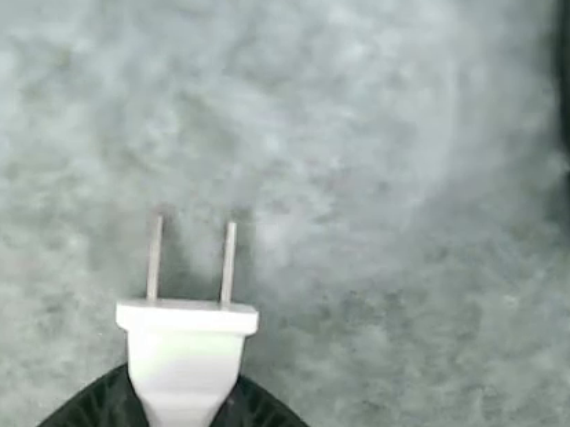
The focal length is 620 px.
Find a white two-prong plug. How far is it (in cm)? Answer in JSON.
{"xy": [185, 345], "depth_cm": 10.7}
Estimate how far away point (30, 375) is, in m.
0.118
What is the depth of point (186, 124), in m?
0.106
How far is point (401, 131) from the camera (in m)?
0.108
